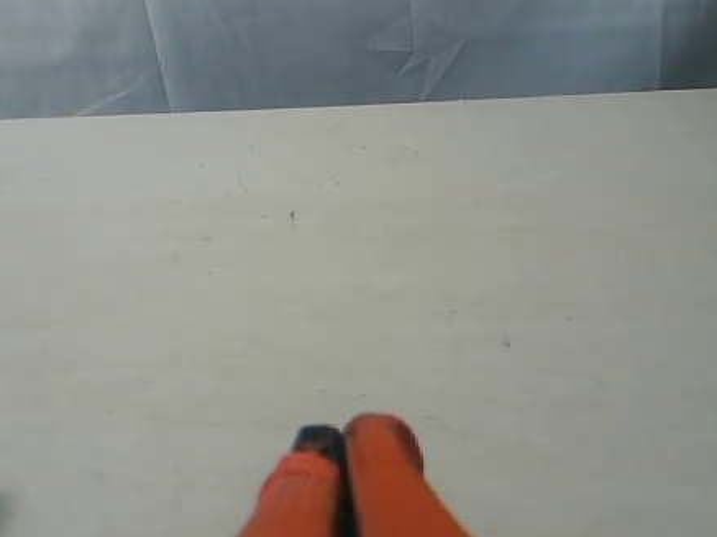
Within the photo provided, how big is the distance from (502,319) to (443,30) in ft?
1.308

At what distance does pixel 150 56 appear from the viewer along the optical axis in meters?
0.785

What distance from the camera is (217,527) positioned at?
1.080 feet

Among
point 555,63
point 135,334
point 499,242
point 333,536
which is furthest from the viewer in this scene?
point 555,63

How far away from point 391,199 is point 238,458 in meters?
0.235

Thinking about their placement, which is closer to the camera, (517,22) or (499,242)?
(499,242)

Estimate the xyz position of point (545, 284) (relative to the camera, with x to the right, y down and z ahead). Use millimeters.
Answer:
(103, 9, 451)

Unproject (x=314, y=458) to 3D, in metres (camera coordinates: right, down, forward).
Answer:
(-0.006, 0.024, 0.103)

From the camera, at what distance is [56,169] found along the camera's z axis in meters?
0.609

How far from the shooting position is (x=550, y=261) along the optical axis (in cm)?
47.0

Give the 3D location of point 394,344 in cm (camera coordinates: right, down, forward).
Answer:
(1.9, 3.9, 41.8)

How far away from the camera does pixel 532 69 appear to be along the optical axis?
0.762m

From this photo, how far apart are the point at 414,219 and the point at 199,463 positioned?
8.89 inches

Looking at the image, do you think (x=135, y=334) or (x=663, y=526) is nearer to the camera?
(x=663, y=526)

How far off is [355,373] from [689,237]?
223 millimetres

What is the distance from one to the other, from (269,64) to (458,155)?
0.272m

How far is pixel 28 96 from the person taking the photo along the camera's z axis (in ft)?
2.719

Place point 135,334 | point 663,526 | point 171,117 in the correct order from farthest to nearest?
point 171,117, point 135,334, point 663,526

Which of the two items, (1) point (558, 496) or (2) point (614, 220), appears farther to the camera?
(2) point (614, 220)

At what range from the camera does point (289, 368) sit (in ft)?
1.333

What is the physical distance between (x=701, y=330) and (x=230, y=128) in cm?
39.1

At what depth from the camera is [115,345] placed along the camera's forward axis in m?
0.431

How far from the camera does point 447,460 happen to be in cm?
35.1
